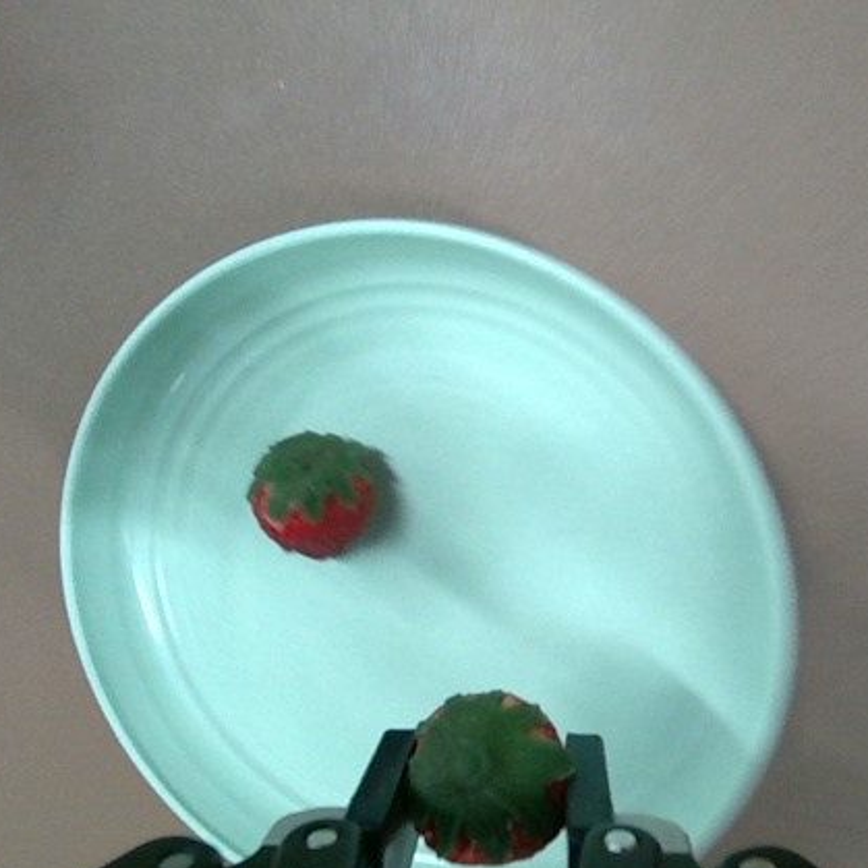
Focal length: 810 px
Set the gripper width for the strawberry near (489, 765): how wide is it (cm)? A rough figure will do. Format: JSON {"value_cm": 3}
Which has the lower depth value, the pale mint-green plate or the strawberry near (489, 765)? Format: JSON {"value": "strawberry"}
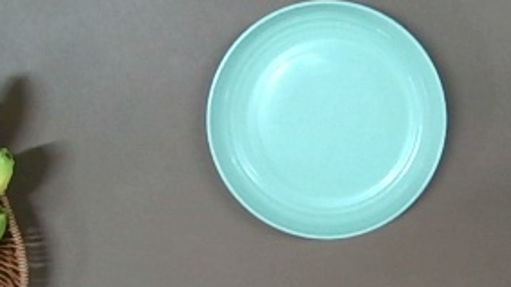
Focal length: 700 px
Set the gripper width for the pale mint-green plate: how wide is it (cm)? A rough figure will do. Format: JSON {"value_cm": 20}
